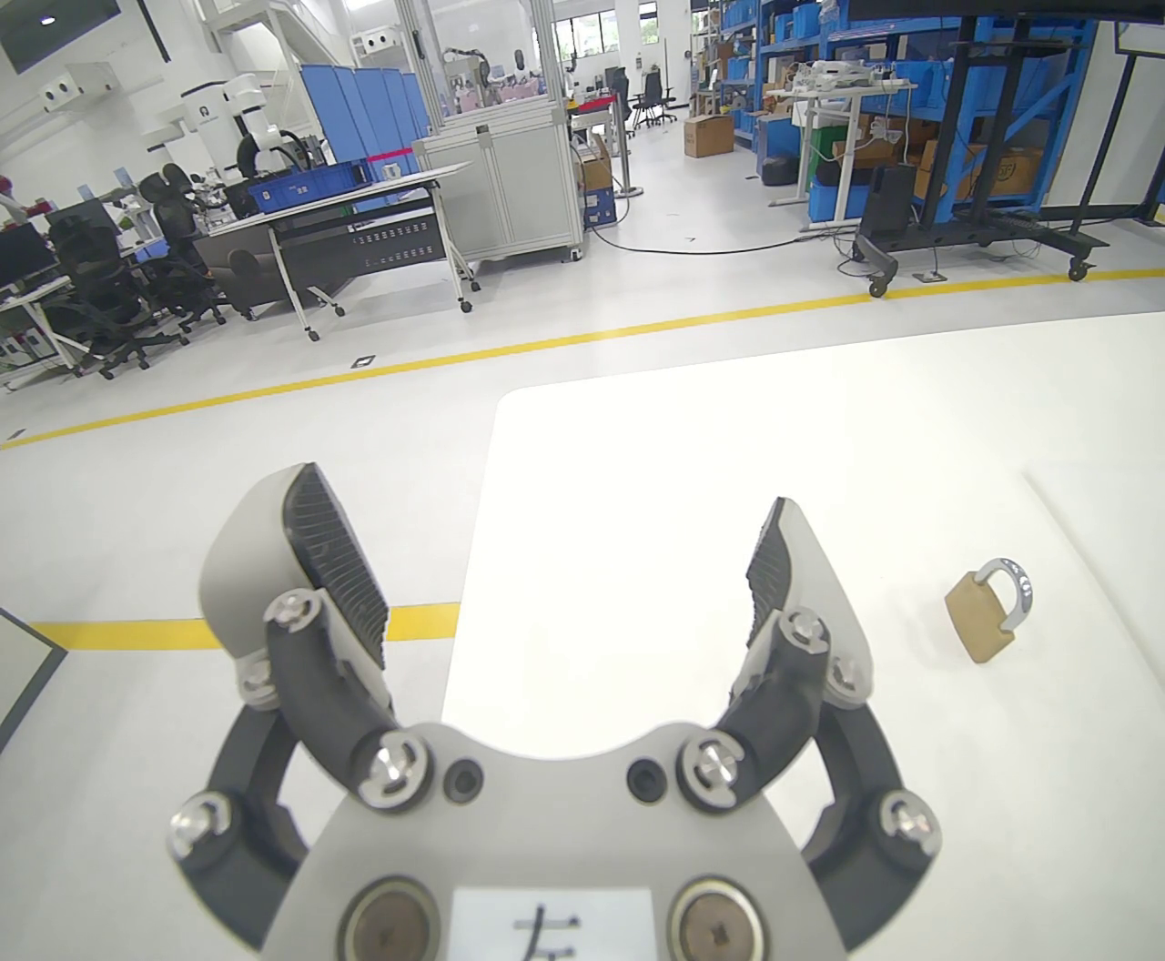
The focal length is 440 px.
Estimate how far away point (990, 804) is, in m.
0.20
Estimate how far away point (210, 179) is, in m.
2.79
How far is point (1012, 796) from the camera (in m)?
0.20
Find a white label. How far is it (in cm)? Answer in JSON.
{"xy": [495, 922], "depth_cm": 4.6}
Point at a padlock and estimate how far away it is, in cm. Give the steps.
Position in the image: (985, 629)
Endpoints: (976, 571), (1010, 641)
Size in pixels = √((1010 − 976)² + (641 − 571)²) = 78 px
Actual size ≈ 4.1 cm
Depth = focal length × actual size ÷ size in pixels = 440 × 4.1 ÷ 78 = 23.1 cm
